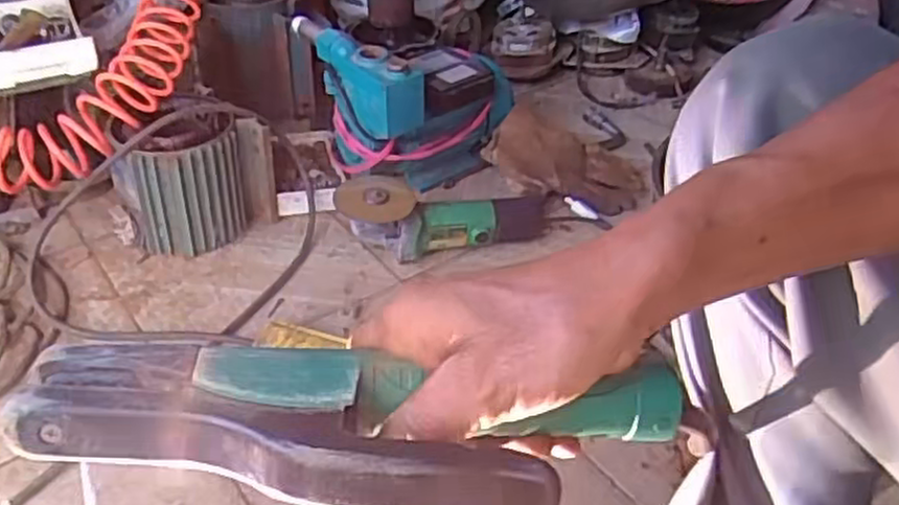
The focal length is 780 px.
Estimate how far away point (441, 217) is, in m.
0.956
